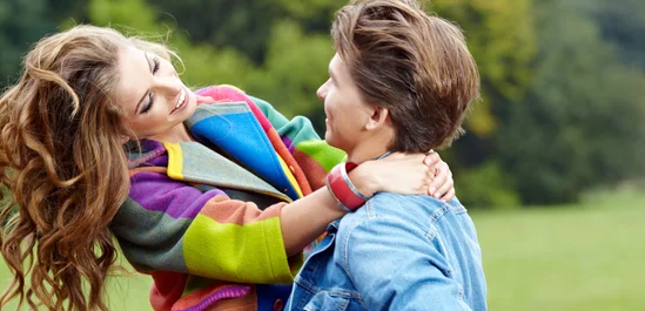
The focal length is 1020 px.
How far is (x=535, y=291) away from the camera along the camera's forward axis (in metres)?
18.9

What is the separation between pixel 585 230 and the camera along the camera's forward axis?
111 feet

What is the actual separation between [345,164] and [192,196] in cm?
54

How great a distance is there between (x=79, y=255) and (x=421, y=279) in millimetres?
1254

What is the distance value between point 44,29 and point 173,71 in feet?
105

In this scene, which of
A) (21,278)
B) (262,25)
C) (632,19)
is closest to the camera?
(21,278)

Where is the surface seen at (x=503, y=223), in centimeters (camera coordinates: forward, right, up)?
(3728, 658, -248)

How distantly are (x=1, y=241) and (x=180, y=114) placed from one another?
759 millimetres

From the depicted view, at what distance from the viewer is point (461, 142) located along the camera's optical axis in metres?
47.7

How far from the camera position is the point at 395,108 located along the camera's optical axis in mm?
2991

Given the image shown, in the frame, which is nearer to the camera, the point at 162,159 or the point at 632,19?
the point at 162,159

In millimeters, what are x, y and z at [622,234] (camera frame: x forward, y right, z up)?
(31898, 9314, -2447)

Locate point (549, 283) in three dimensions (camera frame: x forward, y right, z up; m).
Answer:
(20.12, 4.45, -2.51)

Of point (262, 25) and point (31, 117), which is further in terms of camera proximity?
point (262, 25)

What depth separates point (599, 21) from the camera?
7072 centimetres

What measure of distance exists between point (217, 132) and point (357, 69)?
0.73 meters

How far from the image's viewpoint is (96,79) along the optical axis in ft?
10.9

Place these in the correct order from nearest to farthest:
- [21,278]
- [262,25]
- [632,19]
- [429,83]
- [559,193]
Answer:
[429,83] < [21,278] < [262,25] < [559,193] < [632,19]

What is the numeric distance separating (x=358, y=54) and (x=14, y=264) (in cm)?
138

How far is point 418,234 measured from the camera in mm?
2881

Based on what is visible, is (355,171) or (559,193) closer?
(355,171)

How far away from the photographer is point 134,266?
3485 mm

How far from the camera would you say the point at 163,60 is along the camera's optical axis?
349 centimetres
